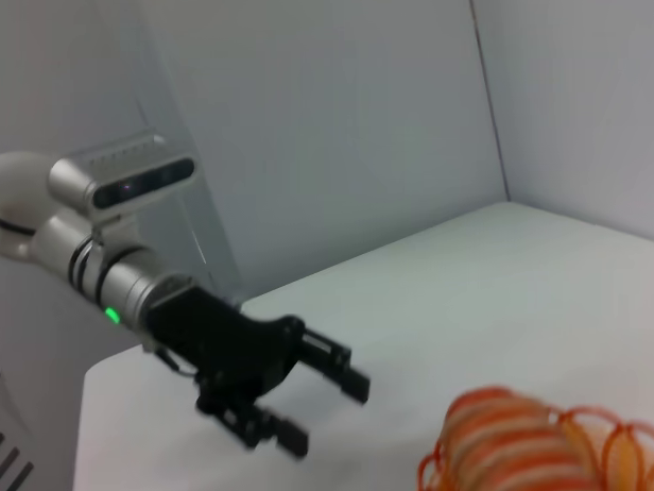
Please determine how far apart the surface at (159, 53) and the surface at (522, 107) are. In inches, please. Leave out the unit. 18
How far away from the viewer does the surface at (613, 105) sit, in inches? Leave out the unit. 26
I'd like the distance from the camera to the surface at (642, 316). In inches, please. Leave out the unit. 21
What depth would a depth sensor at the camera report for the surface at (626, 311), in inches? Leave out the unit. 22
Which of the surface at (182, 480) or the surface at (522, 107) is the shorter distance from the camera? surface at (182, 480)
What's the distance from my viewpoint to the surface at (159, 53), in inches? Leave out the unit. 31
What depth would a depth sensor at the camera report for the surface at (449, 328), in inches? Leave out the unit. 24
